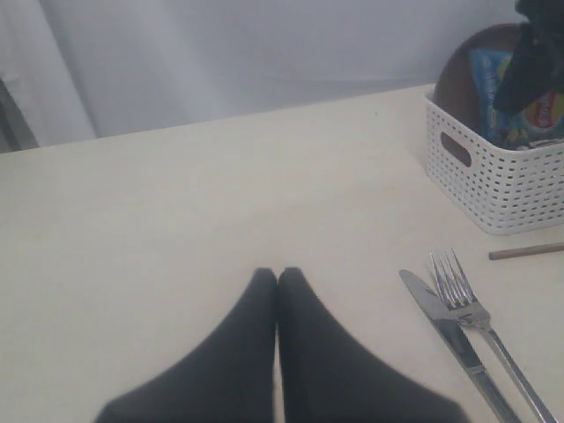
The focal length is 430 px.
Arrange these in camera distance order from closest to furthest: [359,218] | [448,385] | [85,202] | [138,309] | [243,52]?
1. [448,385]
2. [138,309]
3. [359,218]
4. [85,202]
5. [243,52]

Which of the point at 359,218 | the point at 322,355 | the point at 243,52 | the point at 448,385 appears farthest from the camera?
the point at 243,52

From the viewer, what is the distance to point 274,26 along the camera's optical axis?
2.113 feet

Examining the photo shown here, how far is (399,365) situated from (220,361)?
0.265 meters

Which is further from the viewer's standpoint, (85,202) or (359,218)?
(85,202)

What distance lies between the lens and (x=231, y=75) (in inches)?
26.69

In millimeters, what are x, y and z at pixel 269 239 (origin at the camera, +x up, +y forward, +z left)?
(-46, 422, 11)

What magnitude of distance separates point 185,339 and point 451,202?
284mm

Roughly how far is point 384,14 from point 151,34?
344 millimetres

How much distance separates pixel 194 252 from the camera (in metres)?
0.420

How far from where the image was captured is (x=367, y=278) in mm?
368

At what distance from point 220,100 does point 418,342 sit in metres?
0.499

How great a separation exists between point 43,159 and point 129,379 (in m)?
0.418

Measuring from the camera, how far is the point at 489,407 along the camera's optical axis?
268 millimetres

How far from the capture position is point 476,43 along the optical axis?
0.438 meters

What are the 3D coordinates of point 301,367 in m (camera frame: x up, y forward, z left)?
(-0.028, 0.069, -0.003)

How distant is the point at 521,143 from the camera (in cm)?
42.9

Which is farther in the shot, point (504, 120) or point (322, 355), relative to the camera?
point (504, 120)

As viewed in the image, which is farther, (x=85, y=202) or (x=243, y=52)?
(x=243, y=52)

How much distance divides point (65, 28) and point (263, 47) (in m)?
0.279

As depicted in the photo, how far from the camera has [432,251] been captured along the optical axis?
384 mm

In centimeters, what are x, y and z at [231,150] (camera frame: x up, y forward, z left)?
(5.6, 58.5, 6.6)

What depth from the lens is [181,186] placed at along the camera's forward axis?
0.521 m
